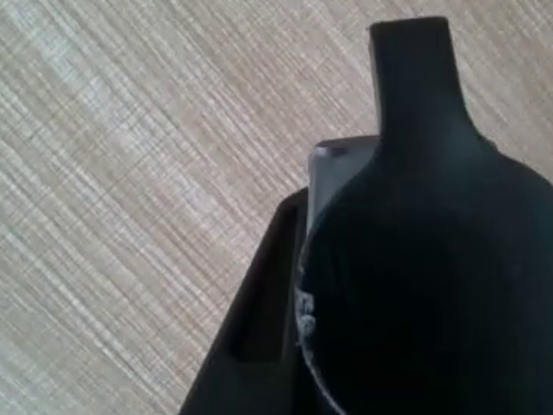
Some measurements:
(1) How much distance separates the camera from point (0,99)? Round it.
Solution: 19 cm.
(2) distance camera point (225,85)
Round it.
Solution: 18 cm.
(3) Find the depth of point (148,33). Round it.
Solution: 18 cm.
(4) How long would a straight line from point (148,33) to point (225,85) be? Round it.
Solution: 3 cm.
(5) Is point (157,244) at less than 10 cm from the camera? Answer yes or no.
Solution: No.
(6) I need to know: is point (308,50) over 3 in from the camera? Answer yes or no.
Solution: Yes.
